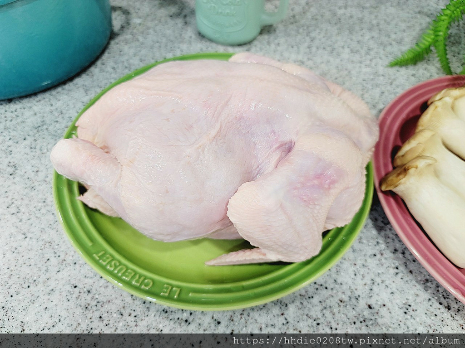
Looking at the green ceramic plate at 188,257 and the green fern leaf at 416,51, the one further back is the green fern leaf.
